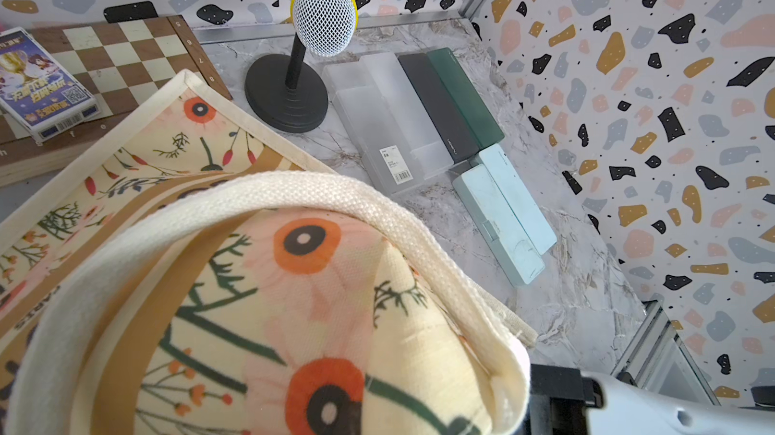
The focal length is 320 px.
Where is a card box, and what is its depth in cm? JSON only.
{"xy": [24, 82], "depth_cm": 28.7}
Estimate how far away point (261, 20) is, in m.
0.50
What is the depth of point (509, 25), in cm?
69.4
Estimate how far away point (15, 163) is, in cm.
28.5
